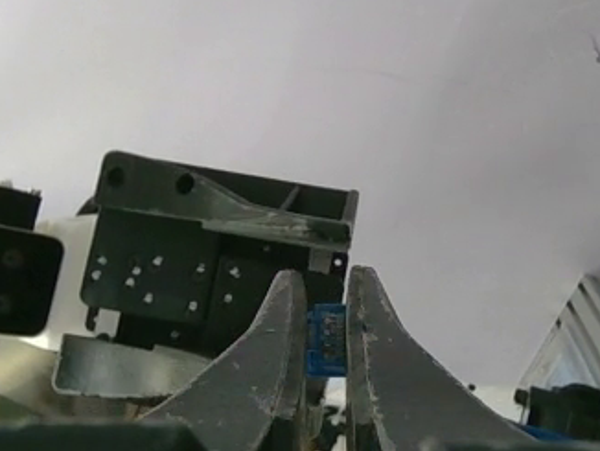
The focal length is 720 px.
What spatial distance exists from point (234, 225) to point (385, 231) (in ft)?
2.227

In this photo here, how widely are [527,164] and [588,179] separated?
0.254ft

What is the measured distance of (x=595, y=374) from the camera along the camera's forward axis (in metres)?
0.794

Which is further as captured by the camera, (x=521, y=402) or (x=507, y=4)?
(x=507, y=4)

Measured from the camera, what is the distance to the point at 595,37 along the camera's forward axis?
2.584ft

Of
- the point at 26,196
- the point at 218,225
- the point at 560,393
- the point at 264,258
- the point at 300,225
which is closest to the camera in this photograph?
the point at 300,225

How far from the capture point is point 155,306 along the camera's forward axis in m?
0.279

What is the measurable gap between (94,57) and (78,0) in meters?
0.067

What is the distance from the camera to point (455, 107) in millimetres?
836

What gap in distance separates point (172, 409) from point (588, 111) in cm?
83.6

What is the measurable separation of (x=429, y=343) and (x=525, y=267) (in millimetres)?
164

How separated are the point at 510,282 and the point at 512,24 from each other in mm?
328

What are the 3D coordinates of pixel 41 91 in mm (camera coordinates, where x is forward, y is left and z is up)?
(882, 310, 163)

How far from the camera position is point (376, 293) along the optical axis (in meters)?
0.124

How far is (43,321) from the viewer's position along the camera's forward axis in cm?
29.7

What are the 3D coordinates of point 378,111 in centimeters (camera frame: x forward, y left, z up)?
(84.7, -9.4, 13.6)

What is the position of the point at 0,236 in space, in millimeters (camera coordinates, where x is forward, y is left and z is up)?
(291, 117, -4)

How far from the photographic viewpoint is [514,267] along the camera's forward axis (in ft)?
2.987

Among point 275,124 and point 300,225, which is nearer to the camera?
point 300,225

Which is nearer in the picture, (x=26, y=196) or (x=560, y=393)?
(x=26, y=196)

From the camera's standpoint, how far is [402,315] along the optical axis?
955mm

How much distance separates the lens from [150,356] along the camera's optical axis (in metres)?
0.261

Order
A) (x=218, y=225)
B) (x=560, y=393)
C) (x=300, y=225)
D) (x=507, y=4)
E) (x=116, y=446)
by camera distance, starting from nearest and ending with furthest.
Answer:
(x=116, y=446), (x=300, y=225), (x=218, y=225), (x=560, y=393), (x=507, y=4)
